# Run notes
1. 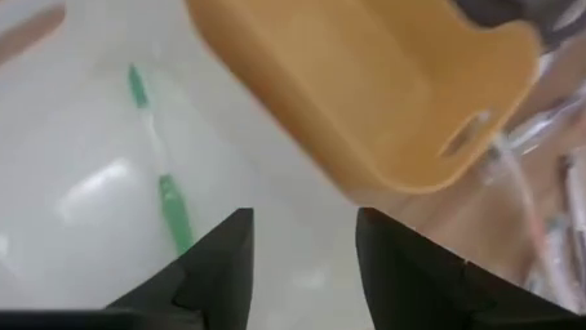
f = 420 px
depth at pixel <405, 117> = 29.0 centimetres.
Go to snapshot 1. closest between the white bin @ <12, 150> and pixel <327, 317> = The white bin @ <12, 150>.
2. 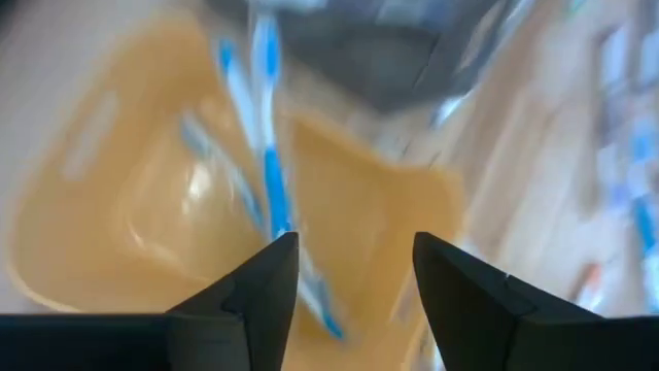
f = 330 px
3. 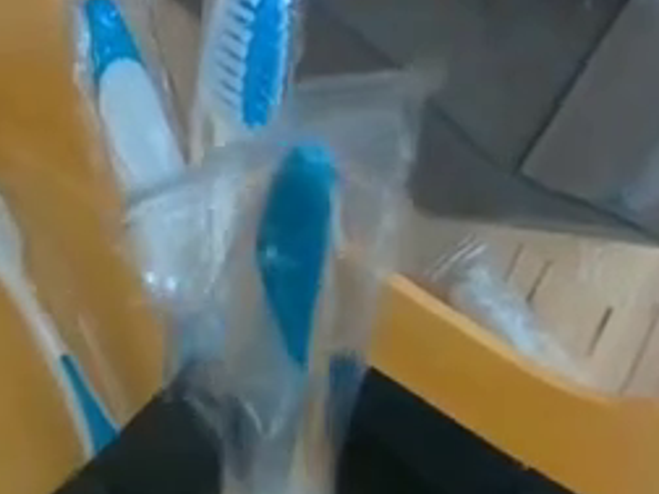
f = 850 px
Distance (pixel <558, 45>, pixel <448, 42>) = 3.7 centimetres.
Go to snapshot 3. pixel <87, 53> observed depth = 14.1 centimetres.
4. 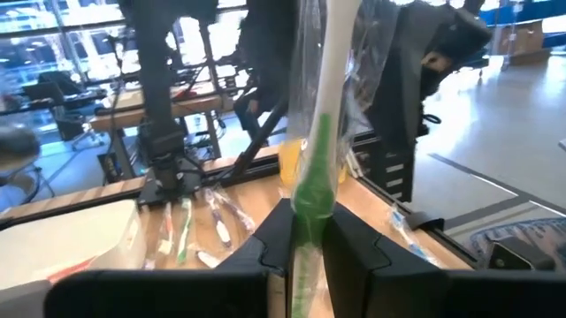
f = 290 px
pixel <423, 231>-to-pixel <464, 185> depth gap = 162.1 centimetres.
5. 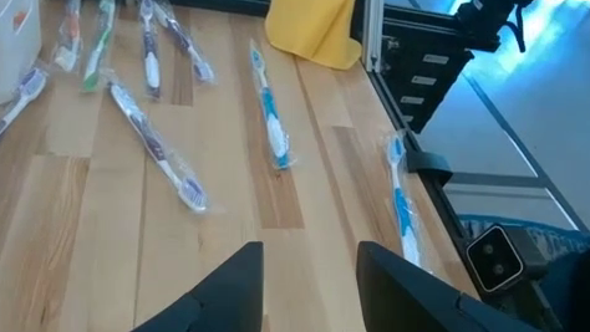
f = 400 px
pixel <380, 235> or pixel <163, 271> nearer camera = Pixel <163, 271>.
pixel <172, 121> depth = 39.0 centimetres.
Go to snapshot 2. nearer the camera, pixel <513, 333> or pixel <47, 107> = Pixel <513, 333>.
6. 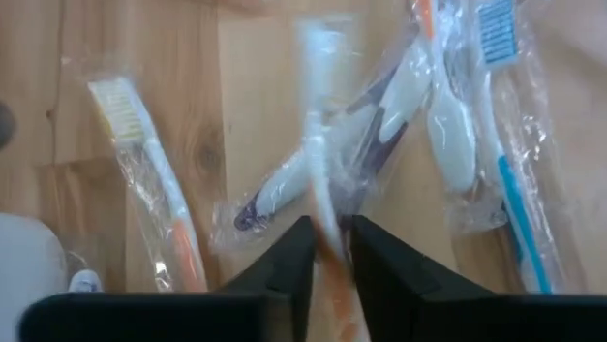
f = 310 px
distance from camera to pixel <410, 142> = 13.0 centimetres.
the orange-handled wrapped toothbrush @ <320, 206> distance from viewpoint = 11.7 centimetres.
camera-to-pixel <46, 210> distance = 13.2 centimetres.
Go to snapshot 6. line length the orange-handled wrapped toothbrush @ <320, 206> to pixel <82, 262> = 9.9 centimetres.
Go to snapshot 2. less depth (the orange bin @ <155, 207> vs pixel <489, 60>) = The orange bin @ <155, 207>.
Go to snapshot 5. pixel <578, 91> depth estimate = 289.2 centimetres.
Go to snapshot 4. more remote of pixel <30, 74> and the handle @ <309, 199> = Pixel <30, 74>.
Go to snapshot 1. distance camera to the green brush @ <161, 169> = 22.2 centimetres.
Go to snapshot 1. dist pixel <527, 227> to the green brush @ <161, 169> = 26.2 centimetres.
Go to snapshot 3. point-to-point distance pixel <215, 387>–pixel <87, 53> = 7.4 centimetres.
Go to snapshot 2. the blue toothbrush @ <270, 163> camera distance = 19.4 centimetres.
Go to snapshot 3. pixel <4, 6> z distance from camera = 13.0 centimetres.
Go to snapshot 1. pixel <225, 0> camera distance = 17.4 centimetres.
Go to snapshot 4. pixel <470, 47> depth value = 16.7 centimetres.
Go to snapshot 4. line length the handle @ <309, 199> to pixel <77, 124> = 444.7 centimetres.
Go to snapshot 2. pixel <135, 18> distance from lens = 22.3 centimetres.
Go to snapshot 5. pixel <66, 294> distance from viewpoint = 25.1 centimetres.
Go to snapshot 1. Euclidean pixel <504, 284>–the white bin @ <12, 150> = 21.1 centimetres.
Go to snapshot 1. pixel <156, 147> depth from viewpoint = 22.3 centimetres.
